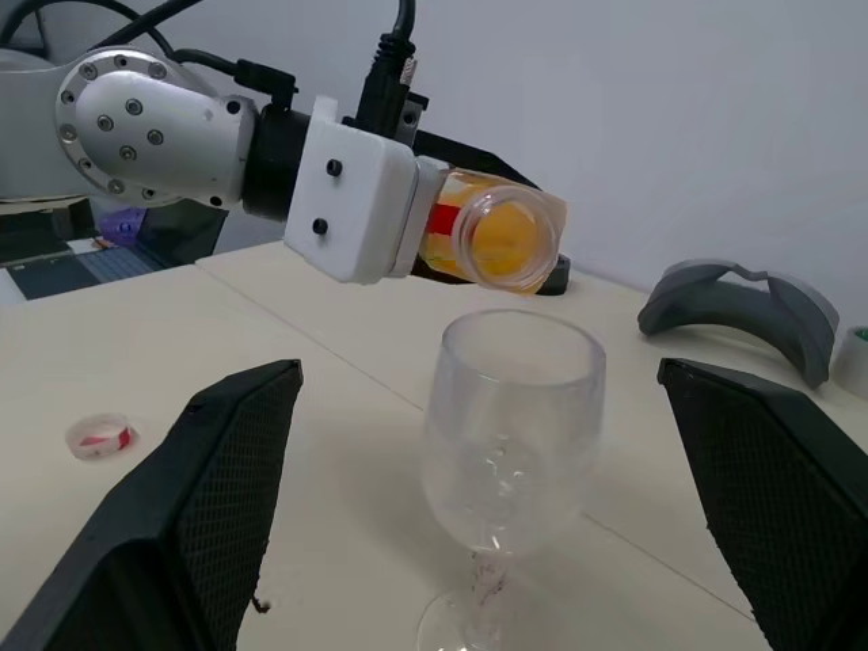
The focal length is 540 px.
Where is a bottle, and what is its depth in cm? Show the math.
Location: (494, 238)
Edges: (429, 215), (558, 248)
Span in pixels = √((558 - 429)² + (248 - 215)²) = 133 px
Physical span ≈ 4.7 cm
Distance = focal length × physical span / span in pixels = 540 × 4.7 / 133 = 19.1 cm
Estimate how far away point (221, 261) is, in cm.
72.2
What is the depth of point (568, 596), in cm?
29.6
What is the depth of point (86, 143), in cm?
19.8
